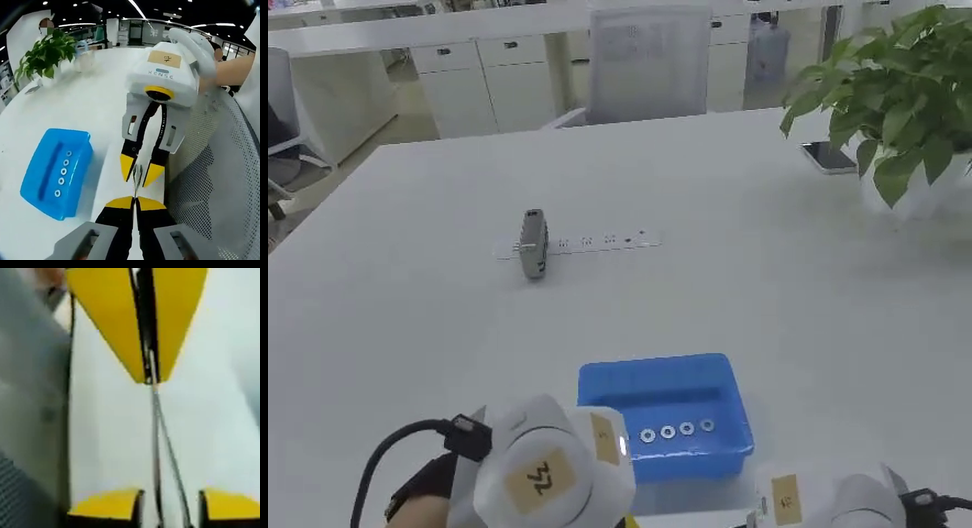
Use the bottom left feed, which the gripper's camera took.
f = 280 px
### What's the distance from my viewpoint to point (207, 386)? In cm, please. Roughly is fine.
That's 20 centimetres.

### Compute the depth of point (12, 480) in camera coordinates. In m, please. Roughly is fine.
It's about 0.18 metres away.

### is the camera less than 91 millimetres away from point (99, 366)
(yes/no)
no

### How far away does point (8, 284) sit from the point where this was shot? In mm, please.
Somewhere near 193 millimetres.

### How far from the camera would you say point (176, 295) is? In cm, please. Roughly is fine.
It's about 9 centimetres away.

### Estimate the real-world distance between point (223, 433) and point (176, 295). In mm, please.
Roughly 113 millimetres in a straight line.

